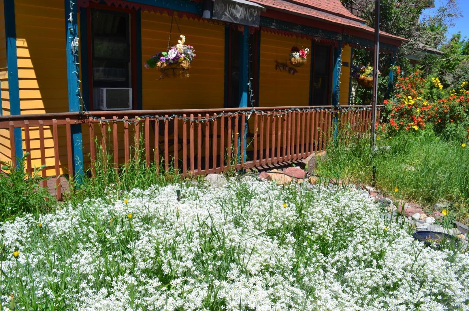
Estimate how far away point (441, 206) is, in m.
5.996
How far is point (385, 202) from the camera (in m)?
5.383
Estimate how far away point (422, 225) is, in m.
5.379
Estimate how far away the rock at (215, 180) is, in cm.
657.8
